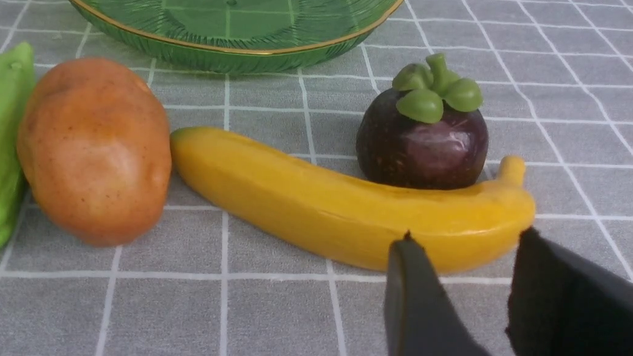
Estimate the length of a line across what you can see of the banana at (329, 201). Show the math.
Physical size ≈ 15.6 cm
Opposite edges: (193, 189), (532, 221)
Apparent size = sqrt((532 - 193)^2 + (221 - 189)^2) = 341 px
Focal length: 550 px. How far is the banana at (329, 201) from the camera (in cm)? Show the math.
Depth = focal length * physical size / apparent size = 550 * 15.6 / 341 = 25.2 cm
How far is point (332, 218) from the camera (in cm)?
23.4
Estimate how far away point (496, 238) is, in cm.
23.4
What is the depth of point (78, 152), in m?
0.219
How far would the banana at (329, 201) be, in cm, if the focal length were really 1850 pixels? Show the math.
Depth = focal length * physical size / apparent size = 1850 * 15.6 / 341 = 84.6 cm
